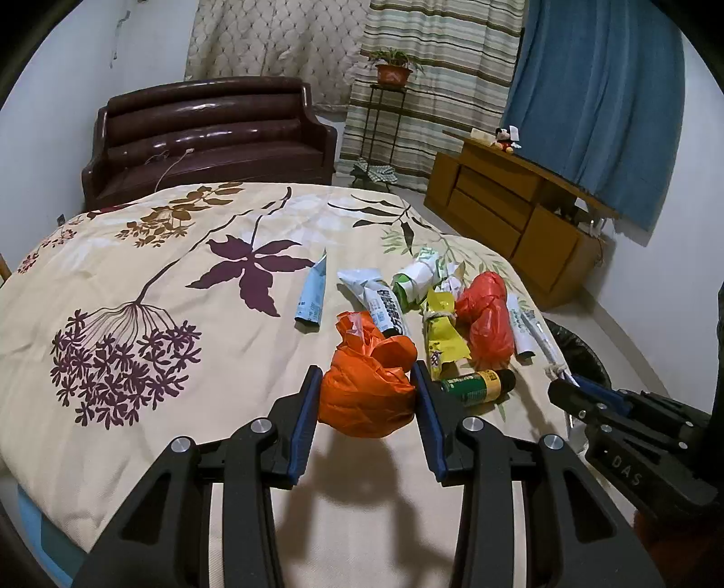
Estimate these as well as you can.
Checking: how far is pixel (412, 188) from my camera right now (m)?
2.435 m

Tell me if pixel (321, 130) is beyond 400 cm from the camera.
no

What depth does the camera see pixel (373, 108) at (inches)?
77.4 in

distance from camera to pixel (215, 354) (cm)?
17.5 cm

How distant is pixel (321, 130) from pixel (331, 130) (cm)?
8.9 cm

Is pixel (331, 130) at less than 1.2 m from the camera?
no

